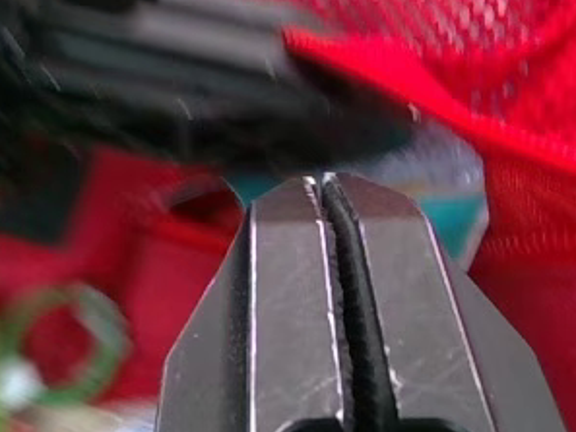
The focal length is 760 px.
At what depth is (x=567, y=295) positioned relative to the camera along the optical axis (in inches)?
5.11

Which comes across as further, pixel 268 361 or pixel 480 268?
pixel 480 268

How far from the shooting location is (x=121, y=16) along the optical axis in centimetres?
13.3

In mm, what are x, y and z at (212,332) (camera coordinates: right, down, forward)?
(-7, 10, 68)

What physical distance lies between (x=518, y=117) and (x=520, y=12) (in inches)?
0.92

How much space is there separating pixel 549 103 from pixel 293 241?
0.302ft

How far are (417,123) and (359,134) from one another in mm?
11

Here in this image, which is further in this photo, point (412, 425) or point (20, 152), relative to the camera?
point (20, 152)

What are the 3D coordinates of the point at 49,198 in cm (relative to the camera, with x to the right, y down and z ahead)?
(-5.5, -0.4, 16.8)

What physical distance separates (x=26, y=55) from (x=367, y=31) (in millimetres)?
73

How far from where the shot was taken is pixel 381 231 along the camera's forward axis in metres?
0.076

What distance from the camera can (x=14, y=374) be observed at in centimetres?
16.1

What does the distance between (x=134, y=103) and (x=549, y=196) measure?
7.2cm

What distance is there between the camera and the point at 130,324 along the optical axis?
160 mm

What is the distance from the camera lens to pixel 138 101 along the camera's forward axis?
12.8 centimetres

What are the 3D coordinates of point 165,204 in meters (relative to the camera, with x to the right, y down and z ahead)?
(-0.027, -0.003, 0.162)

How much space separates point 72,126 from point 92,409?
60mm

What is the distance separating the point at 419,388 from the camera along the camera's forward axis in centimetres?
6.2

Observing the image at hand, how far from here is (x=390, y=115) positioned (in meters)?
0.138

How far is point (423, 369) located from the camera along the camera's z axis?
0.208 ft
